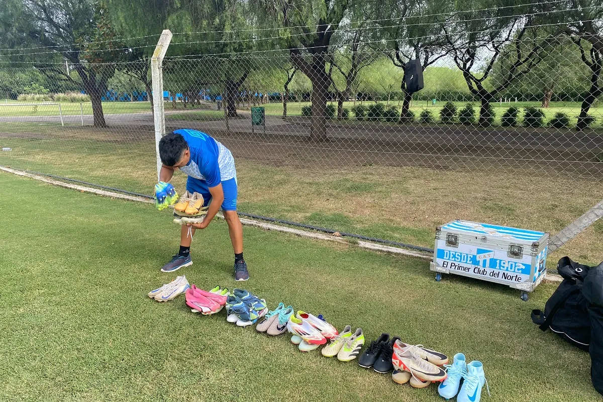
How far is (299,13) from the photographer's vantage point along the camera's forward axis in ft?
28.7

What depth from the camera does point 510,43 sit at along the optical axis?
229 inches

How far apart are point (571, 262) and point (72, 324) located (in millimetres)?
3709

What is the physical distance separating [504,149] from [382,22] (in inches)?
195

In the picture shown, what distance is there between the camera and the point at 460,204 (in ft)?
20.1

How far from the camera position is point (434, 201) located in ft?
20.7

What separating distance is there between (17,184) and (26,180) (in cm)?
50

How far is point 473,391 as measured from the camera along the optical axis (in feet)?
7.10

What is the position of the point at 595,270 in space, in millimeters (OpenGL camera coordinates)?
(1769, -416, -2395)

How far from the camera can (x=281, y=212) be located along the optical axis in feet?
19.8

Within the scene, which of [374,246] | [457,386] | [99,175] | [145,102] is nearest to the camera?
[457,386]

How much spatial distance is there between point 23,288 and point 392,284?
3232 millimetres

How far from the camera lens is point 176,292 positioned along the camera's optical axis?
3.33m

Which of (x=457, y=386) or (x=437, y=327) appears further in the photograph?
(x=437, y=327)

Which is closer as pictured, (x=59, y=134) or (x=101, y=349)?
(x=101, y=349)

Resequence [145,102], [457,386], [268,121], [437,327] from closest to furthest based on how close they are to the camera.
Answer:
[457,386], [437,327], [145,102], [268,121]

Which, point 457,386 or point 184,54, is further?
point 184,54

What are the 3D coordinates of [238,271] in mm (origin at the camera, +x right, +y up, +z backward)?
(-590, -661, -3752)

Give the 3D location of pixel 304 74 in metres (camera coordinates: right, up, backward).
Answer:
(0.09, 3.98, -12.54)

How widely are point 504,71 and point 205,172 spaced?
515cm

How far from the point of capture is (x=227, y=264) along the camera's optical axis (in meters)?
4.12

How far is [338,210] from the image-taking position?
20.1ft

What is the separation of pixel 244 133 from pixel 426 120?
7.27 metres
